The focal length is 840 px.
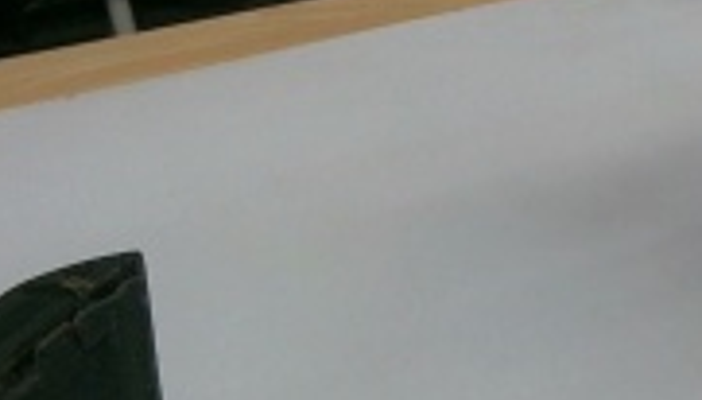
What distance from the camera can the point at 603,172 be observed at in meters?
0.333

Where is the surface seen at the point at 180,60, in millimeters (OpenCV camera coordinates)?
(-88, -73, 475)

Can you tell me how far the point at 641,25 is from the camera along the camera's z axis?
44.2cm

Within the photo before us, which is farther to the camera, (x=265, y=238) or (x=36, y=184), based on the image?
(x=36, y=184)

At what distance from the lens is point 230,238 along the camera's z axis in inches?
12.33

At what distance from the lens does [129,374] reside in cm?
8.6

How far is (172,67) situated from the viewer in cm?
46.7

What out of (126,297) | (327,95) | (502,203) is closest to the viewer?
(126,297)

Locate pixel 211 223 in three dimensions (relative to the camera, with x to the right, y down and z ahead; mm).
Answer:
(-50, 9, 321)

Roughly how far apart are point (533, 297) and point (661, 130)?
0.412 feet

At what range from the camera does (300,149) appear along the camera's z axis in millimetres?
358

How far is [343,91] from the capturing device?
1.303 feet

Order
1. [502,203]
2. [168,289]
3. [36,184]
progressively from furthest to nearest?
[36,184], [502,203], [168,289]

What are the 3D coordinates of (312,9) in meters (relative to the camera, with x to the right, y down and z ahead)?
(-0.021, -0.113, 0.524)

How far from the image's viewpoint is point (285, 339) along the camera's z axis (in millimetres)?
269

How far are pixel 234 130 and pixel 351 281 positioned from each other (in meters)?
0.113

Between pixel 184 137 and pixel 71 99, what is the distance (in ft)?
0.222

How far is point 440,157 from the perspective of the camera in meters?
0.349

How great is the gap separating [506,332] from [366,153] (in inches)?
4.58

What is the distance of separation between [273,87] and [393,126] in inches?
2.65

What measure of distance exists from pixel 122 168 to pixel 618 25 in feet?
0.859

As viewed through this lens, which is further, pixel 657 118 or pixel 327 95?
pixel 327 95
